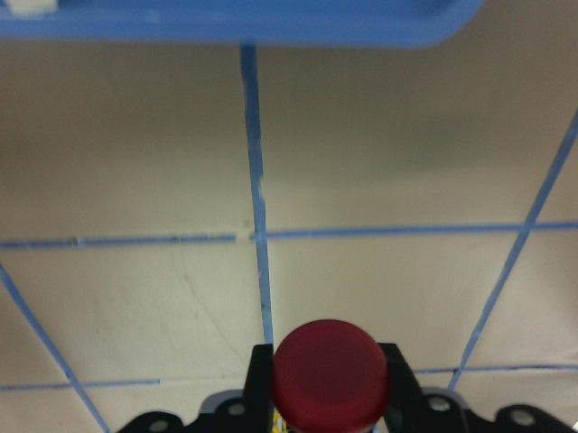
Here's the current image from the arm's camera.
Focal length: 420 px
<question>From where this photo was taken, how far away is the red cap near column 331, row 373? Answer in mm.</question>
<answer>about 125 mm</answer>
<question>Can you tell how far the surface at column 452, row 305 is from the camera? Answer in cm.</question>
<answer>about 44.4 cm</answer>
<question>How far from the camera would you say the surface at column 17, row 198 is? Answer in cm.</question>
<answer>about 33.1 cm</answer>
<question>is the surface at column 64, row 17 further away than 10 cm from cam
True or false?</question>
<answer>true</answer>
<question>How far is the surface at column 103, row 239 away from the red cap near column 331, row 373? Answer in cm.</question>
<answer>about 29.7 cm</answer>
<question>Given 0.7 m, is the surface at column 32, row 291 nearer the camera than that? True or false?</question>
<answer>true</answer>
